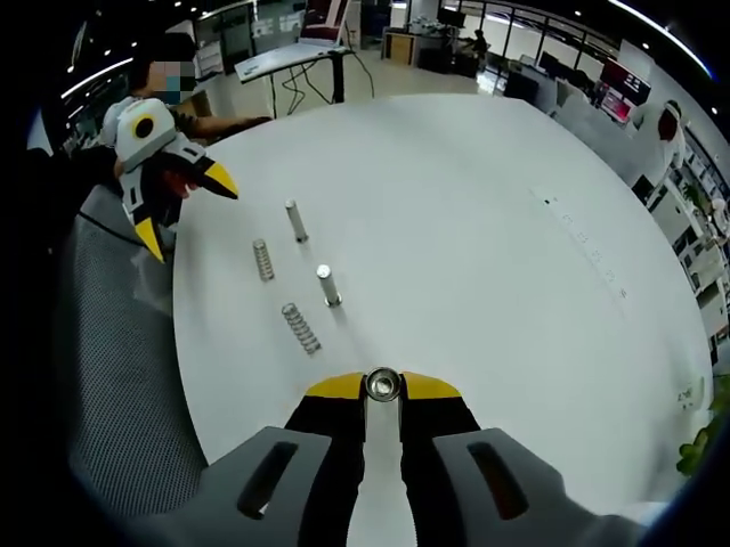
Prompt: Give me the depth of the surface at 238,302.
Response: 23.7 centimeters.

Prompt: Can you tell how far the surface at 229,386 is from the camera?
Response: 18.8 centimeters.

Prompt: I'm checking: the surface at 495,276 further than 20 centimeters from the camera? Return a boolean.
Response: True

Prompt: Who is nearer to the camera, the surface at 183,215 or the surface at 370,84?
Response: The surface at 183,215.

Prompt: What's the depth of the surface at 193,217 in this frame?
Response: 30.7 centimeters.

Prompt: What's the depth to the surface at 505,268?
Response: 26.7 centimeters.

